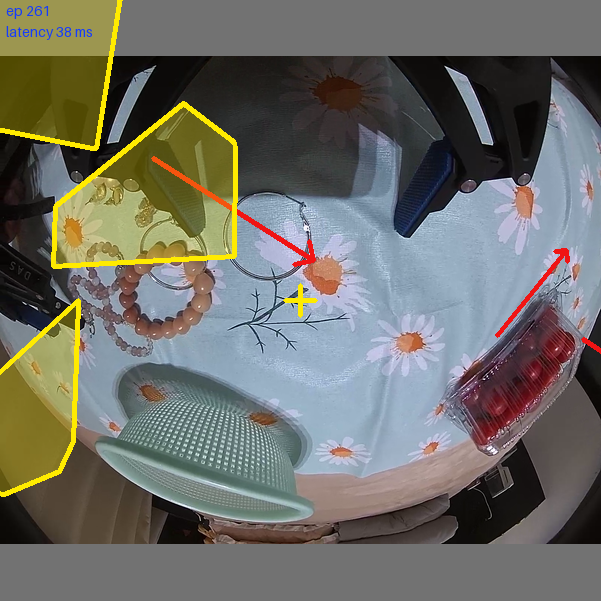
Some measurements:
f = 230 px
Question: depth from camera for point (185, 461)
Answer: 3.8 inches

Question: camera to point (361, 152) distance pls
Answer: 3.3 inches

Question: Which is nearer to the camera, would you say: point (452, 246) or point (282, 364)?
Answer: Point (452, 246)

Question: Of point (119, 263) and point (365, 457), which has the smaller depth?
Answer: Point (119, 263)

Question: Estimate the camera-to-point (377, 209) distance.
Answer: 3.8 inches

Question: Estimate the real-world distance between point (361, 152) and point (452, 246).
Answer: 2.7 inches

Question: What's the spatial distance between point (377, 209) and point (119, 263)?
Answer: 5.9 inches

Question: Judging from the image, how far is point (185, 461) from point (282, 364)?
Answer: 3.5 inches

